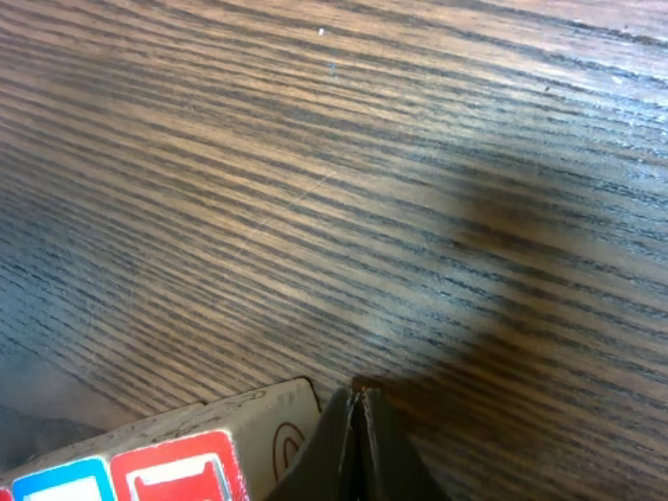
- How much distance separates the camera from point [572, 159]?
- 81 mm.
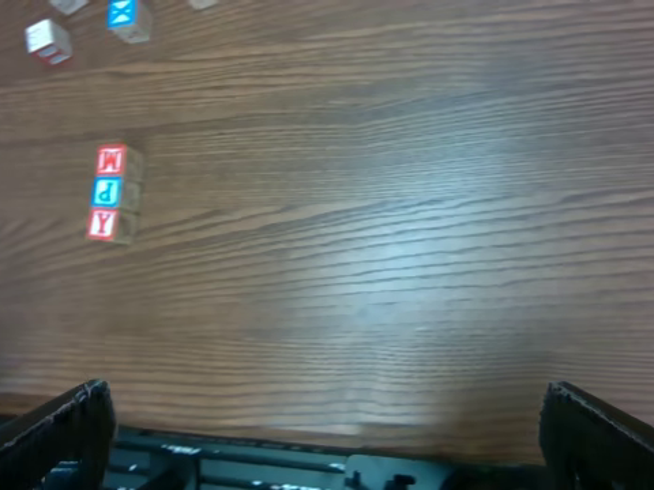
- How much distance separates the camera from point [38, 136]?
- 484 mm.
